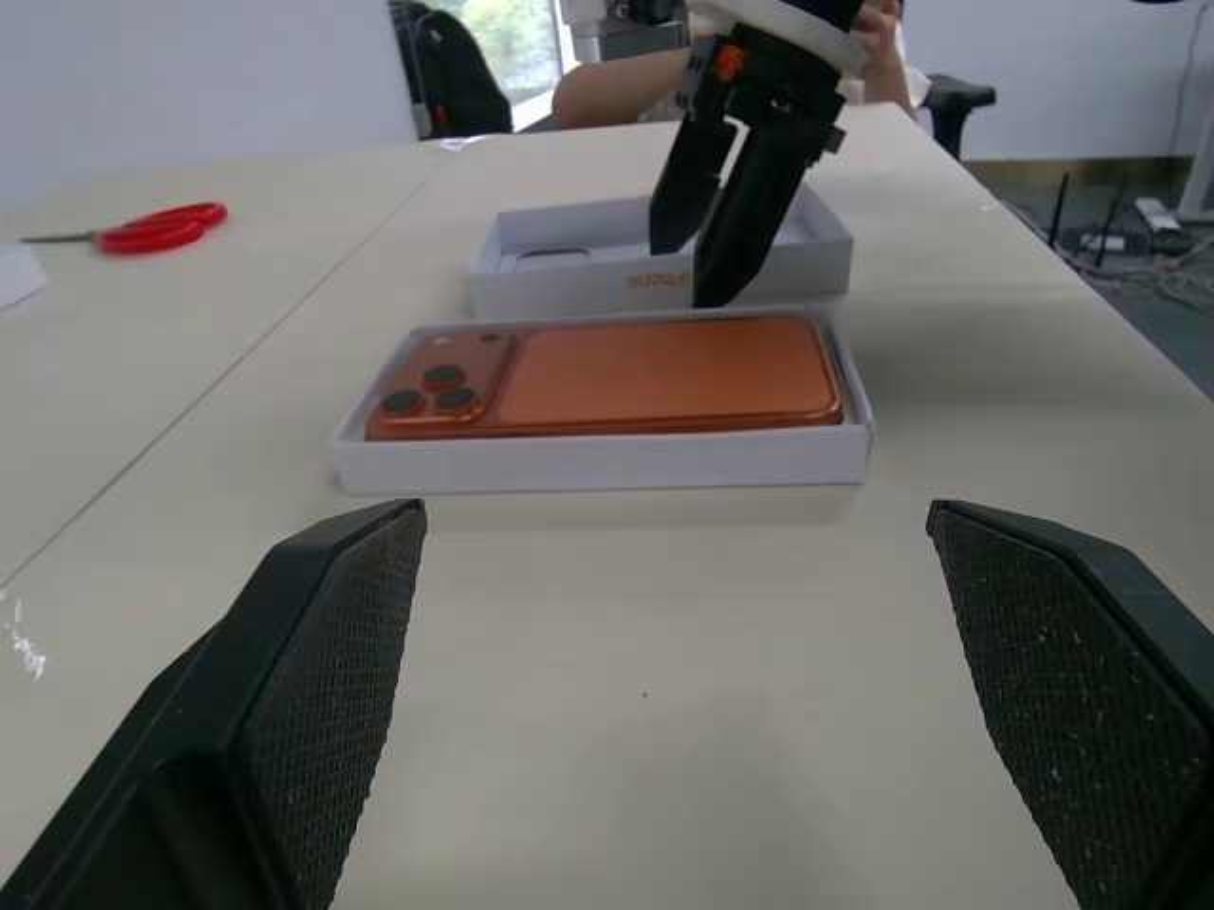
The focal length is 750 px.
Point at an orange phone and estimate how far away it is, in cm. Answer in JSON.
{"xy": [752, 370], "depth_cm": 25.4}
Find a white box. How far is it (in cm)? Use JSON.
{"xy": [799, 455], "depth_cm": 22.8}
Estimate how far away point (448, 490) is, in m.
0.25
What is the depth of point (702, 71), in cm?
28.1
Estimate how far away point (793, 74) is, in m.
0.26
